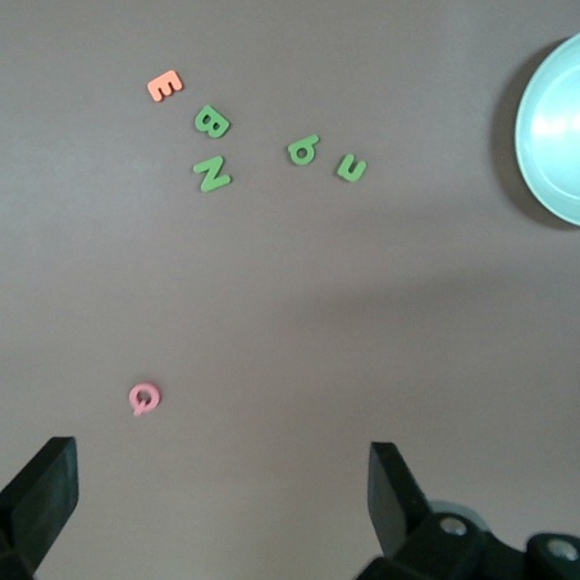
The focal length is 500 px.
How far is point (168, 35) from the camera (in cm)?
49.7
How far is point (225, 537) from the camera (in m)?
0.590
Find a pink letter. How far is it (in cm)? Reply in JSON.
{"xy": [145, 400], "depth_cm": 55.8}
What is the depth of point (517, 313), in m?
0.547
